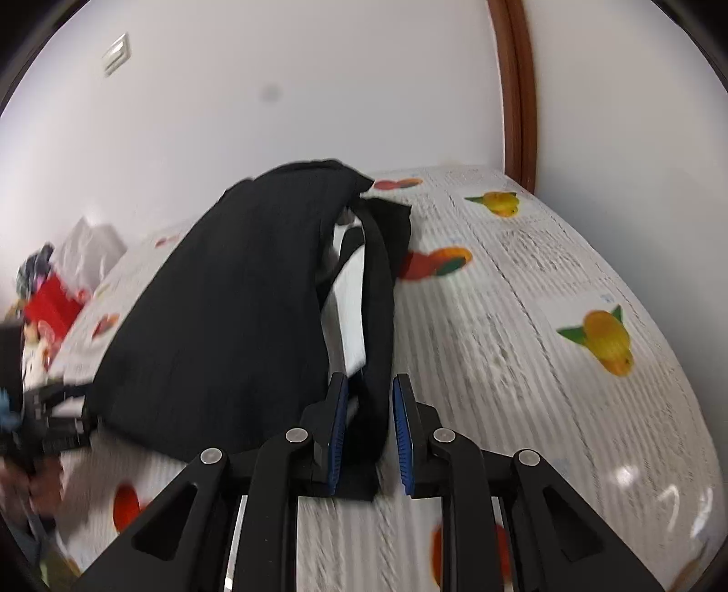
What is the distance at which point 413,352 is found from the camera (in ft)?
0.617

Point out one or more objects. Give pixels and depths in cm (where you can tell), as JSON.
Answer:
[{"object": "white wall", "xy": [272, 114], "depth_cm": 40.5}, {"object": "white inner strip", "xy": [350, 291]}]

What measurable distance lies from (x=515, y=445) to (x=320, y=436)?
112 millimetres

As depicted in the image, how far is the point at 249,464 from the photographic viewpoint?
70mm

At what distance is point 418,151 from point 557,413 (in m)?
0.518

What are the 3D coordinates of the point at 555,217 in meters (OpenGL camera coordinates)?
(0.244, 0.120, -0.289)

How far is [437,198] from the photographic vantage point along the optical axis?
367 millimetres

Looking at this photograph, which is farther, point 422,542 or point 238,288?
point 238,288

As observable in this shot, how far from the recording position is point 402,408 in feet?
0.309

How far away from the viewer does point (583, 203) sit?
32.3cm

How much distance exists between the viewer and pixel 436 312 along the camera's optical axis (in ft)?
0.695

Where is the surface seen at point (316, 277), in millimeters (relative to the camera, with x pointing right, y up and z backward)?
(-34, 22, -185)

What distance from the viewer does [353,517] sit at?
11.5cm

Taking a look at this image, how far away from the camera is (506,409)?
0.142 metres

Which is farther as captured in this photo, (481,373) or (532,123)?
(532,123)

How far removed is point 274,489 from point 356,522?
8.7cm

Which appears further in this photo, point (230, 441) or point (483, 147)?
point (483, 147)

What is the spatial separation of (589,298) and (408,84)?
466mm
